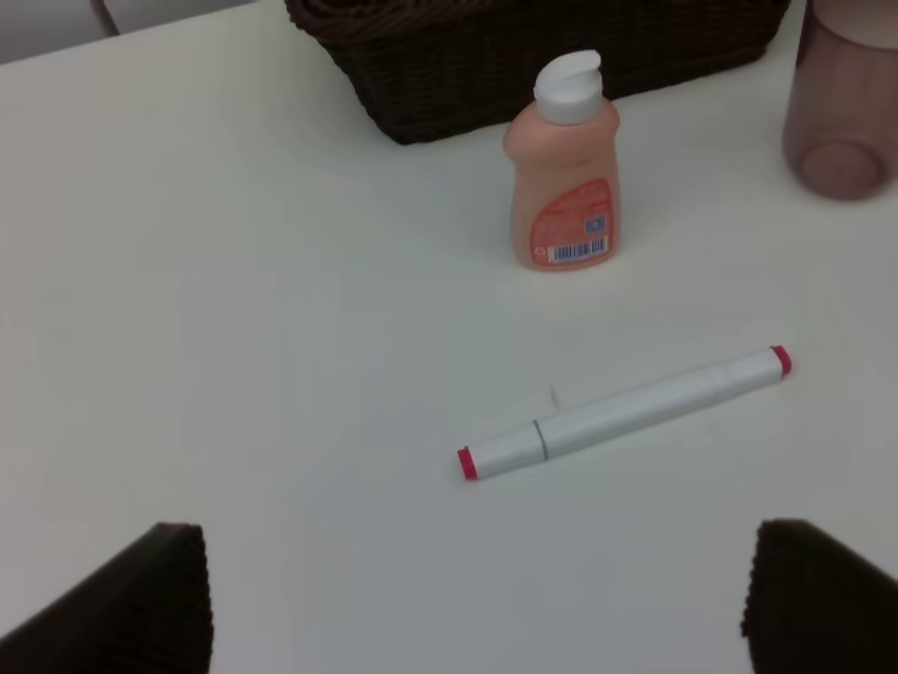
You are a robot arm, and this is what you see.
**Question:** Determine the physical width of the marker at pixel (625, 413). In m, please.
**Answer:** About 0.017 m.

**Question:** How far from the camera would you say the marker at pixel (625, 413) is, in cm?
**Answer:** Its depth is about 38.3 cm.

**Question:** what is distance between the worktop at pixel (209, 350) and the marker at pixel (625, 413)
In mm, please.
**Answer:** Close to 211 mm.

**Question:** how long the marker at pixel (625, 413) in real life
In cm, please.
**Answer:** Around 15.6 cm, longest side.

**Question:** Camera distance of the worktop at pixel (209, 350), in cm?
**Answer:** That's 43.9 cm.

